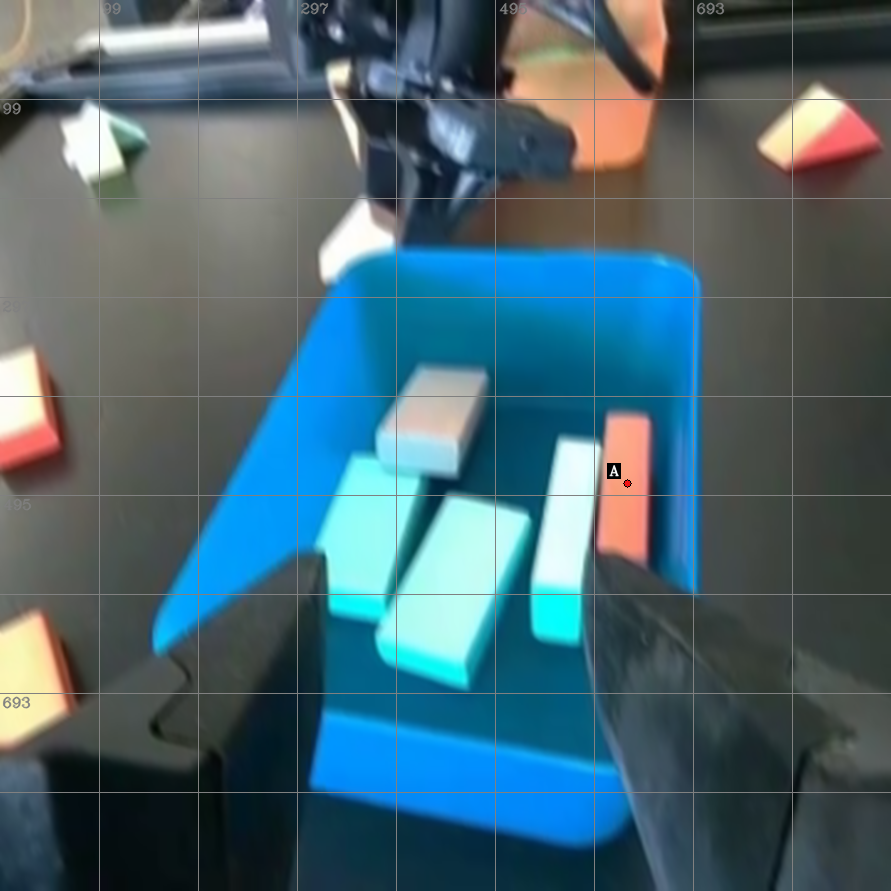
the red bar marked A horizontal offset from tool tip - right 0.06 metres
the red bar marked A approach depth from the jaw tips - 0.14 metres
